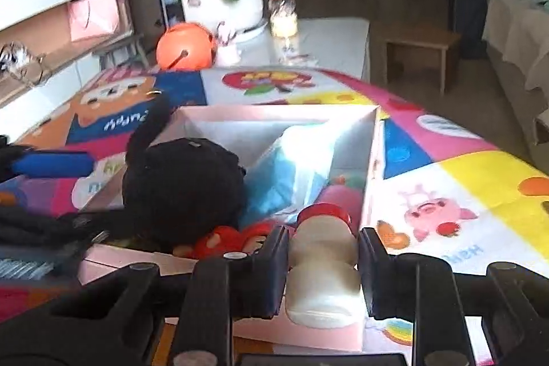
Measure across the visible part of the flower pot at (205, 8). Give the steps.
True size ≈ 24.0 cm
Edges: (184, 17), (263, 5)
Size in the image = √((263 − 184)² + (17 − 5)²) = 80 px
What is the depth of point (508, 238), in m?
0.288
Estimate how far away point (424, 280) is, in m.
0.088
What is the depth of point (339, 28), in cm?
128.4
